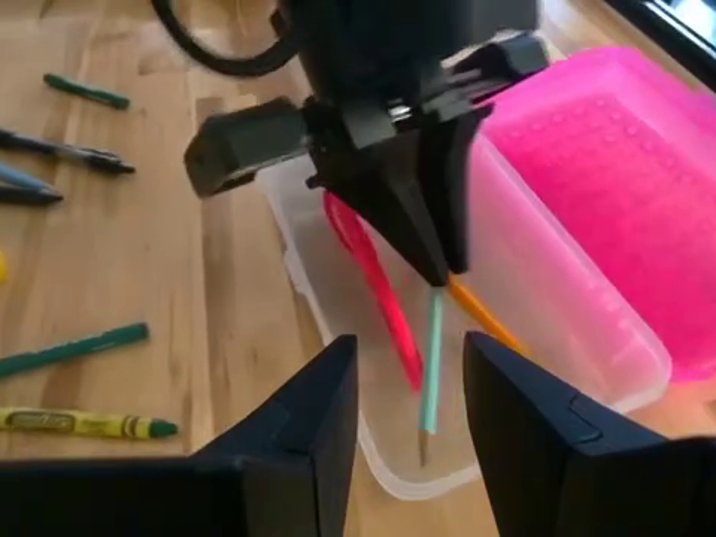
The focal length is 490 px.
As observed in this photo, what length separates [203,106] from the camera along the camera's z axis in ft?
1.147

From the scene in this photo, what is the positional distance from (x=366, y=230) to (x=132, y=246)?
0.429 ft

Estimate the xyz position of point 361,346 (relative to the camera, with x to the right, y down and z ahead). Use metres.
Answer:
(0.002, 0.038, 0.235)

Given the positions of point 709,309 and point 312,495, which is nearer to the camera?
point 312,495

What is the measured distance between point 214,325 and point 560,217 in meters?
0.207

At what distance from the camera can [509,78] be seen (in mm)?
229

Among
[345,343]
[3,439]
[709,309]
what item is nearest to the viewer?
[345,343]

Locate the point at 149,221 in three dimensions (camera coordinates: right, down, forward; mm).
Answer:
(-120, -27, 280)

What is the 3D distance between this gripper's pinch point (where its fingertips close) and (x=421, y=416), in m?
0.115

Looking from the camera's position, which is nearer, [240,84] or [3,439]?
[3,439]

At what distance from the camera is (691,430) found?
21.4 centimetres

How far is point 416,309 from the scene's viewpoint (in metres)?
0.249

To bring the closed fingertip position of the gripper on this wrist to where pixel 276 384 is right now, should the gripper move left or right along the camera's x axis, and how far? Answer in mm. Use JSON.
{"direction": "left", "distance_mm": 49}

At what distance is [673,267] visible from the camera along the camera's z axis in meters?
0.267

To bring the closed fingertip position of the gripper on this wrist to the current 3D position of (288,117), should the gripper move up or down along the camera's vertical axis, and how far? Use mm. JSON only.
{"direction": "up", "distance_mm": 73}

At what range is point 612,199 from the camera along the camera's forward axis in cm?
30.1

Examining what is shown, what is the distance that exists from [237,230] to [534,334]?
171 millimetres

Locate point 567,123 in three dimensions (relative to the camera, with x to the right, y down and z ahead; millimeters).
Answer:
(152, -106, 350)

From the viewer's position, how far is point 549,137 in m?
0.338

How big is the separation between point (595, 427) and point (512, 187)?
234 mm

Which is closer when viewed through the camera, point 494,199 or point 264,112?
point 264,112

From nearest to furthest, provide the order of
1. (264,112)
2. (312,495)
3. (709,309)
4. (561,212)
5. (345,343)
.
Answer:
1. (312,495)
2. (345,343)
3. (264,112)
4. (709,309)
5. (561,212)

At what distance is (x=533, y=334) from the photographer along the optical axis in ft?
0.787

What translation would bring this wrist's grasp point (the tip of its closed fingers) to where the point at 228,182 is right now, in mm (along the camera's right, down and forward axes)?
(-59, -51, 71)

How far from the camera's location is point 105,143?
1.053 feet

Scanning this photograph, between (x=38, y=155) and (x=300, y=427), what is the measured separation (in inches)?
12.99

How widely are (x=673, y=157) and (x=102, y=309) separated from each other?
14.08 inches
